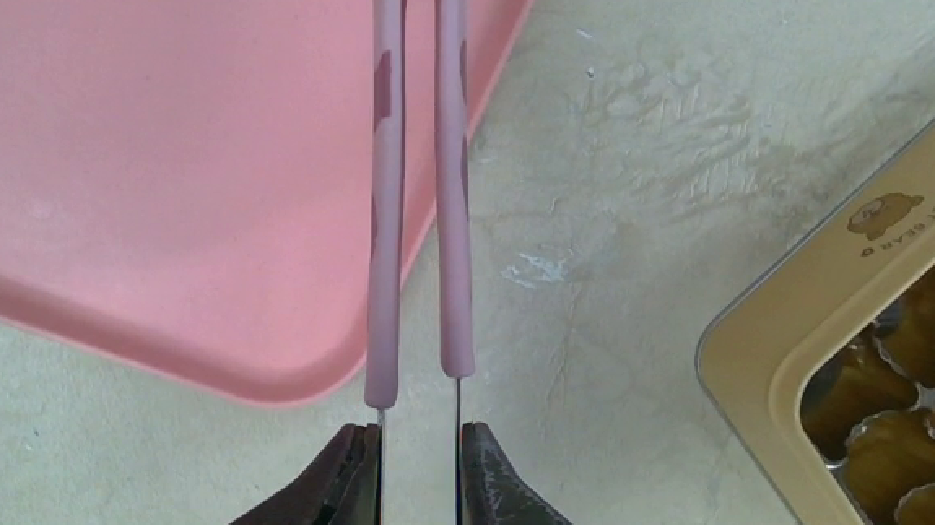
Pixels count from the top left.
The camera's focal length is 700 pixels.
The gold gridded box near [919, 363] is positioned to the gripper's right.
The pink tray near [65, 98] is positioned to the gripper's left.
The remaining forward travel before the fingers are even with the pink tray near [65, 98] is 10 centimeters.
